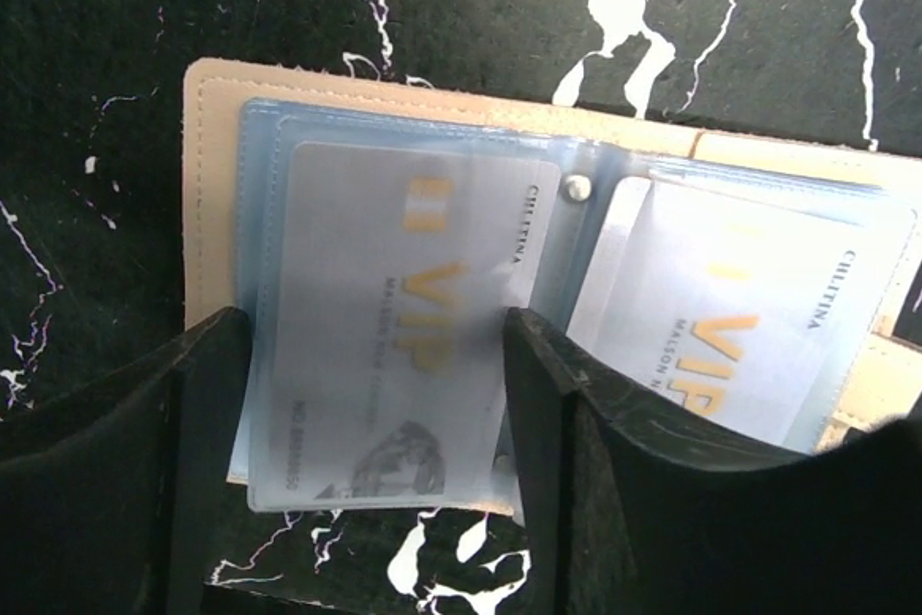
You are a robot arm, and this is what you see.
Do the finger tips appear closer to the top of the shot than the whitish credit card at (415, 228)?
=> No.
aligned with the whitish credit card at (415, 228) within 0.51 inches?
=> No.
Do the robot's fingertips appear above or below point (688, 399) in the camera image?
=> Above.
